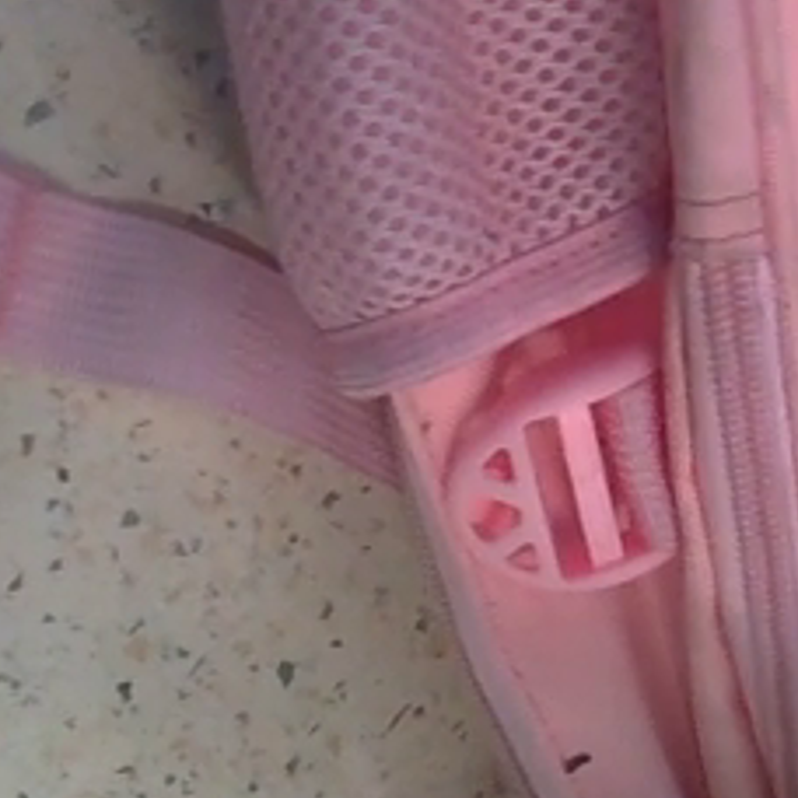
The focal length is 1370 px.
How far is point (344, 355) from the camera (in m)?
0.177
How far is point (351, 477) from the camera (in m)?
0.226
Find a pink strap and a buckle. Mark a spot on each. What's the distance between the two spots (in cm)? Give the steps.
Pink strap: at (96, 281), depth ≈ 19.8 cm
Buckle: at (554, 470), depth ≈ 18.7 cm
Gap in the image plane ≈ 7.0 cm
Depth gap = 19.8 − 18.7 = 1.1 cm
Straight-line distance = √(gap in the image plane² + depth gap²) = √(7.0² + 1.1²) = 7.1 cm
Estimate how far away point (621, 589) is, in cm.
19.6
